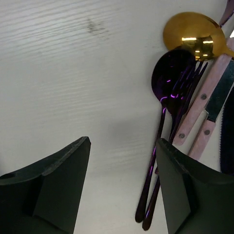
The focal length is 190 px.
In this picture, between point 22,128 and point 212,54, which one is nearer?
point 212,54

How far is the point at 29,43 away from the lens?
17.9 cm

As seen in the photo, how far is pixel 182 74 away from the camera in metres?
0.164

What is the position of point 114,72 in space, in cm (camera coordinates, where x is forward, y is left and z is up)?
(18.4, 0.2, 4.2)

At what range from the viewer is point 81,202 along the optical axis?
229mm

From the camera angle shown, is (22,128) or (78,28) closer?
(78,28)

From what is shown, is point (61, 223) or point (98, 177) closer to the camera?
point (61, 223)

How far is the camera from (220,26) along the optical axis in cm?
16.3

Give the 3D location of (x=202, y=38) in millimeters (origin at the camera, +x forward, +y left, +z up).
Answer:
(163, -75, 69)

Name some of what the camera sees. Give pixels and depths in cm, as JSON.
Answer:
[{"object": "purple fork", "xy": [189, 80], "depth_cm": 17.0}]

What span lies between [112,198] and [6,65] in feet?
0.594

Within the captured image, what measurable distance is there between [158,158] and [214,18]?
0.135m

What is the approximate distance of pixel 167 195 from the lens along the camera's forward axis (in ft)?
0.355

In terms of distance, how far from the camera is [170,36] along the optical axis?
169 millimetres

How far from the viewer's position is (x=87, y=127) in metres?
0.201

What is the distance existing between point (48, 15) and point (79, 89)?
69mm

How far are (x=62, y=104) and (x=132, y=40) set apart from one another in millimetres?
93

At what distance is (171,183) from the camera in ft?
0.316
